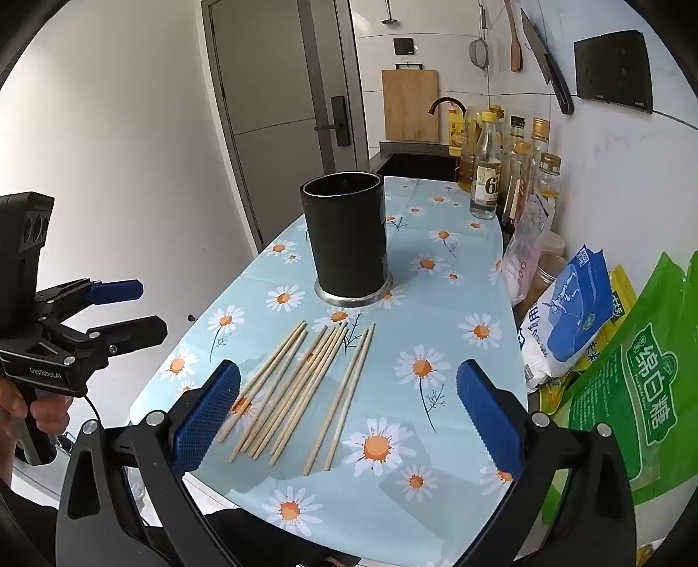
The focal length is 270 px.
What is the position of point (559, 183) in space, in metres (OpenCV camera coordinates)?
(0.315, -0.156, 0.277)

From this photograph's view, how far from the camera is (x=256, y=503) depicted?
0.184 meters

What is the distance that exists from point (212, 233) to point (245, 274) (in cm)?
135.4

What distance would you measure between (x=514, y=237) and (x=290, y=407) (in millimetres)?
375

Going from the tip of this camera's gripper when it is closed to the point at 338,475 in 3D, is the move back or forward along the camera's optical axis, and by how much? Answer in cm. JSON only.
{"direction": "forward", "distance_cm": 7.8}

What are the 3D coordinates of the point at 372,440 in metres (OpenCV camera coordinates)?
(0.026, 0.148, 0.233)

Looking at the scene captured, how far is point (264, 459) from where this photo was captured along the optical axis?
223 mm

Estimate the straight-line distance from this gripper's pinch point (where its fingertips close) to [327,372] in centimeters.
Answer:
18.3

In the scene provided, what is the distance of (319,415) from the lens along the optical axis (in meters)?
0.259

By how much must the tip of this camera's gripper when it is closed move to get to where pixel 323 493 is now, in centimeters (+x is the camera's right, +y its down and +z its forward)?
(-2.2, 15.2, 6.4)

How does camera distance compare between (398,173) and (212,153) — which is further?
(212,153)

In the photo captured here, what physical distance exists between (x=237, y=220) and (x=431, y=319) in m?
1.789

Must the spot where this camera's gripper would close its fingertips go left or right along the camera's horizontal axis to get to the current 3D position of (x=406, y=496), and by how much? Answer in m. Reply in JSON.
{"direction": "right", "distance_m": 0.053}

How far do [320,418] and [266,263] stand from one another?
322mm

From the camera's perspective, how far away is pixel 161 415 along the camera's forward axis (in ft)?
0.211

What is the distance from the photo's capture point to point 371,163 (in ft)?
3.204

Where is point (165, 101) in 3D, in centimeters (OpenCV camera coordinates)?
(-100.0, -103.7, 94.4)

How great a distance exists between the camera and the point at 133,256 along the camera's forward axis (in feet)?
3.429

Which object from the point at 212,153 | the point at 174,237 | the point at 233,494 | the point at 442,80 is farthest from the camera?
the point at 212,153

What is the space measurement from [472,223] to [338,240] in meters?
0.364

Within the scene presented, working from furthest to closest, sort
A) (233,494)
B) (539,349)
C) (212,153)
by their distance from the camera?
(212,153) → (539,349) → (233,494)

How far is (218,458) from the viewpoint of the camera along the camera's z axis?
0.222 metres

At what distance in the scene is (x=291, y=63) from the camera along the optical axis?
0.997 m

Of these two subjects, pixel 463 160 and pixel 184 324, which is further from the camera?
pixel 184 324

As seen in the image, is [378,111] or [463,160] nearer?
[463,160]

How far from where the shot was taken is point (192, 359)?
0.330m

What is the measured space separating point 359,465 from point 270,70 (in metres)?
1.637
